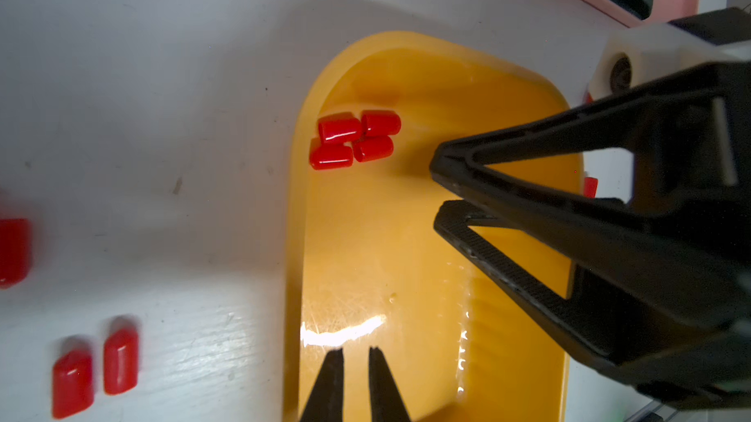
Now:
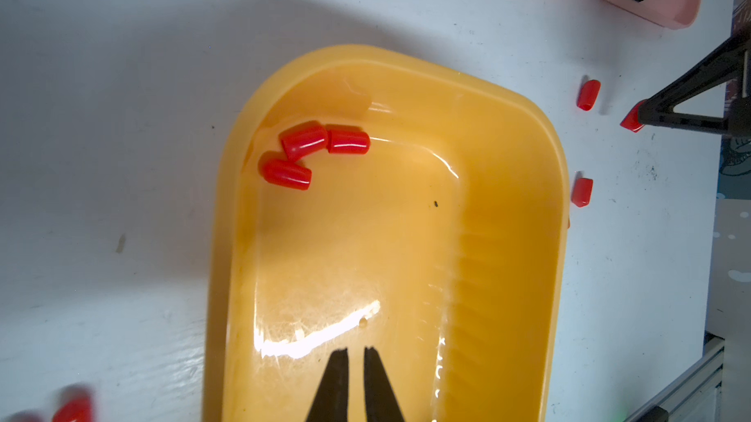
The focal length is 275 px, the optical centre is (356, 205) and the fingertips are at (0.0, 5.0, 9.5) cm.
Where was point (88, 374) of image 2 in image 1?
[136, 307]
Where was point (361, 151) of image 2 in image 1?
[392, 133]
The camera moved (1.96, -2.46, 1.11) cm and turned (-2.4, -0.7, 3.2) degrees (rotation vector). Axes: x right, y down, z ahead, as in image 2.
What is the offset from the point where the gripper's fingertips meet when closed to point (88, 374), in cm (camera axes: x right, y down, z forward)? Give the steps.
Same point in image 1: (136, 307)
Lens distortion: small
Corrected for the turn = (136, 307) rotated by (2.4, 0.7, -3.2) degrees = (150, 305)
Parallax in y = 305 − 374 = -69 px
Pixels from centre = 305 − 205 = 100 px
Depth = (focal length × move down − pixels from centre × move ahead) / parallax = (275 × (-2.46) − 100 × 1.11) / (-69) = (-676.5 − 111) / (-69) = -787.5 / (-69) = 11.4 cm
Right of the camera ≈ -11.2 cm
Down from the camera ≈ 6.6 cm
From the fingertips = (right, down, depth) − fingertips = (-11.2, 6.6, 11.4) − (0.0, 5.0, 9.5) = (-11.2, 1.6, 1.9) cm
Between the fingers? no
